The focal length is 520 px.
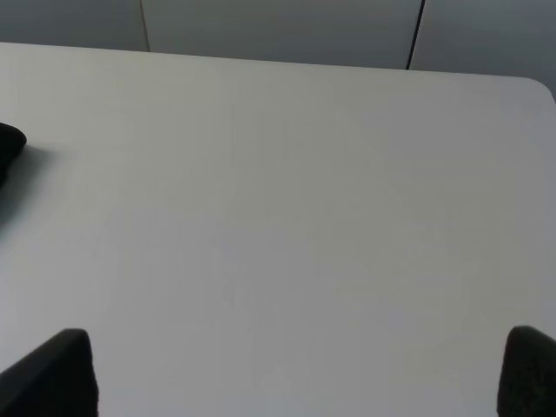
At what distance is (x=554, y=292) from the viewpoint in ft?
1.43

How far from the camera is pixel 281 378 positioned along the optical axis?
382 mm

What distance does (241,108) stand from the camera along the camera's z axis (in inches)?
23.23

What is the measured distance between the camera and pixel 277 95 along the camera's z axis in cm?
60.6

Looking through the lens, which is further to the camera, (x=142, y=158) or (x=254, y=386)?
(x=142, y=158)

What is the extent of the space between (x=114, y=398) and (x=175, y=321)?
7.0 centimetres

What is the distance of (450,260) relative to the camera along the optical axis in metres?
0.46

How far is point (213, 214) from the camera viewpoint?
19.07 inches

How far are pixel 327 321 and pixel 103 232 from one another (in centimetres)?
21.2

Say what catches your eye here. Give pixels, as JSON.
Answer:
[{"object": "shirt", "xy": [9, 142]}]

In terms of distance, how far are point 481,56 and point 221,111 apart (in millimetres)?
400

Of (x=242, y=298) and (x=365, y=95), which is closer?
(x=242, y=298)

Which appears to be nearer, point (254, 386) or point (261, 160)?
point (254, 386)

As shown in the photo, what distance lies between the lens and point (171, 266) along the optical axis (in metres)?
0.44

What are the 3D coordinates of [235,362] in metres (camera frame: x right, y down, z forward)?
(-0.030, 0.112, 0.390)

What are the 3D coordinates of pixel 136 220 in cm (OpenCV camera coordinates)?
(-12.6, 0.7, 47.7)

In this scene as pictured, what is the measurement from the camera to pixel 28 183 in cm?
50.6

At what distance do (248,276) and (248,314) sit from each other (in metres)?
0.04
